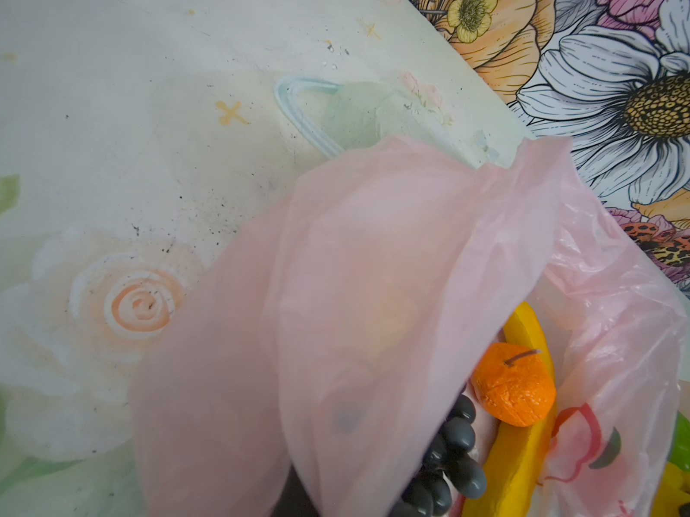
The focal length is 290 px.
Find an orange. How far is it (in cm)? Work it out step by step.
Location: (512, 381)
Edge pixels: (497, 417), (534, 351)
Size in the image = √((534 - 497)² + (417 - 351)²) = 76 px
Actual size ≈ 5.2 cm
Depth = focal length · actual size / size in the image = 290 · 5.2 / 76 = 19.8 cm
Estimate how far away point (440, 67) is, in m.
0.38
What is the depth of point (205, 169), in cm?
18.5
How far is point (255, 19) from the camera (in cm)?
24.7
